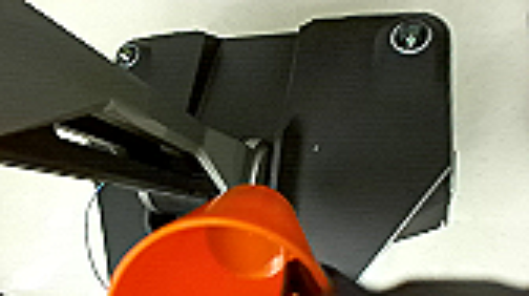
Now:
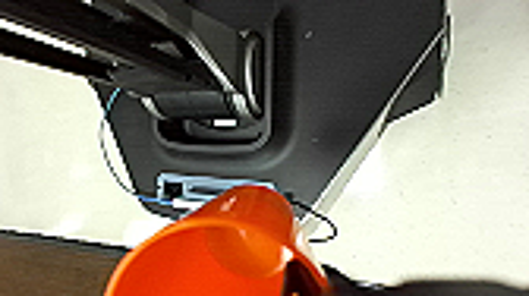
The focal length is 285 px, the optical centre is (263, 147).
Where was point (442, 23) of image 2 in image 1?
[449, 159]
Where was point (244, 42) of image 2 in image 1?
[251, 152]
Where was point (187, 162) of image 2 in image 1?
hidden
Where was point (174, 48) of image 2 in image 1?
[181, 162]
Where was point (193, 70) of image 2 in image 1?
[197, 186]
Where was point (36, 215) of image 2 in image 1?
out of view
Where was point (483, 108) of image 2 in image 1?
[486, 230]
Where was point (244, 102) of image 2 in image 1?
hidden
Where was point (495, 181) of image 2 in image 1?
out of view
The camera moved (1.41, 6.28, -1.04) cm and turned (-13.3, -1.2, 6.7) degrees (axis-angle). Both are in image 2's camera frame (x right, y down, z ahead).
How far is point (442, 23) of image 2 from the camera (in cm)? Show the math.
Match in image 1: (449, 159)
Lens distortion: small
Corrected for the turn = (449, 159) rotated by (13.3, 1.2, -6.7) degrees = (459, 69)
Shift in y = 69 - 23 = 46 px
Pixels from centre = 69 - 147 = -78 px
Depth = (focal length * move down - pixels from centre * move ahead) / shift = (285 * 6.28 - (-78) * (-1.04)) / 46 = (1789.8 - 81.12) / 46 = 1708.68 / 46 = 37.1 cm
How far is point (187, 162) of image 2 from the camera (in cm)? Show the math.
Match in image 1: hidden, so can't triangulate
Depth ≈ 49.1 cm
